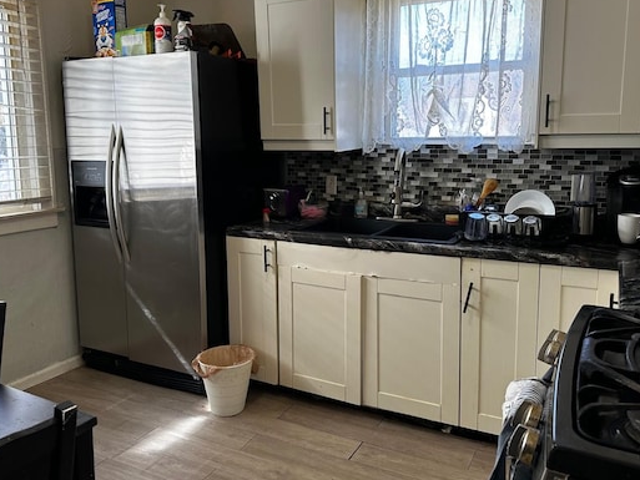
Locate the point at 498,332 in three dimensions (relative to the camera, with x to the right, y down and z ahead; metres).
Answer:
(0.72, 0.37, 2.38)

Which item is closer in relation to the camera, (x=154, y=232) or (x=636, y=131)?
(x=636, y=131)

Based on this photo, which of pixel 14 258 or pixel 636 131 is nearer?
pixel 636 131

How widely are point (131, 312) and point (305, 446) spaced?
1234 mm

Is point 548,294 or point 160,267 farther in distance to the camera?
point 160,267

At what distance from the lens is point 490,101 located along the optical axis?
2.65 meters

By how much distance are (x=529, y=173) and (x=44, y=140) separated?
8.24ft

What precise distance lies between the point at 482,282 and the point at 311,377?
3.22 feet

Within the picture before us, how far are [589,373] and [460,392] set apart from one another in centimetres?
152

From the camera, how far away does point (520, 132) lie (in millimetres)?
2570

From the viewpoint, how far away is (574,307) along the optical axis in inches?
87.3

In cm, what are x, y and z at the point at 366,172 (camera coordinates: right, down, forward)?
(25, -37, 320)

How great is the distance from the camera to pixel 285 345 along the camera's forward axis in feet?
9.50

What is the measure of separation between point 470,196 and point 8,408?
88.1 inches

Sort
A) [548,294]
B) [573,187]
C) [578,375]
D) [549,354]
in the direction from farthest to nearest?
[573,187]
[548,294]
[549,354]
[578,375]

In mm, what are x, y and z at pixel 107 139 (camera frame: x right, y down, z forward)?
(-1100, -525, 3007)

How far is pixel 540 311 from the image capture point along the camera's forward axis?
228 centimetres

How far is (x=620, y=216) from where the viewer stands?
237 cm

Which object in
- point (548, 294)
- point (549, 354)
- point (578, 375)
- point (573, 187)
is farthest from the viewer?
point (573, 187)

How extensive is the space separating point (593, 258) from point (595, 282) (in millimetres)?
89

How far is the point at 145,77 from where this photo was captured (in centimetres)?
283

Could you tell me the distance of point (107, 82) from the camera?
9.69 feet

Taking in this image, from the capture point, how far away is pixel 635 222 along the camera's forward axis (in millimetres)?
2325
